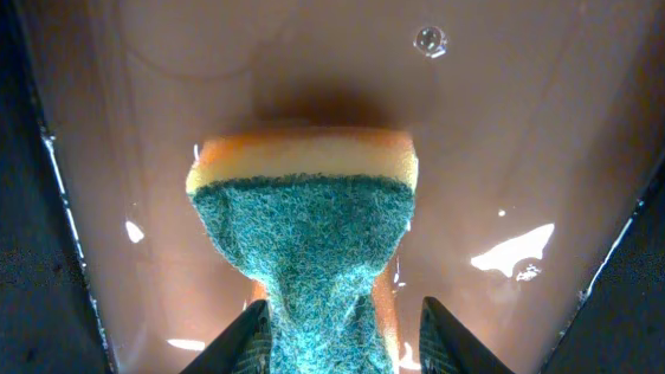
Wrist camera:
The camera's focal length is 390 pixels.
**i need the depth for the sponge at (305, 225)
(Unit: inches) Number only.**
3.6

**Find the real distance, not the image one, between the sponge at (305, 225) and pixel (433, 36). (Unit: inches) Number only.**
2.3

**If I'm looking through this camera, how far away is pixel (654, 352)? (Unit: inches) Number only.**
4.3

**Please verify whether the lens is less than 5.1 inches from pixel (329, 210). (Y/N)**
Y

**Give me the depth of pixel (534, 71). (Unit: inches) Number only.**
3.9

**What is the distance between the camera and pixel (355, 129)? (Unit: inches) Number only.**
4.1

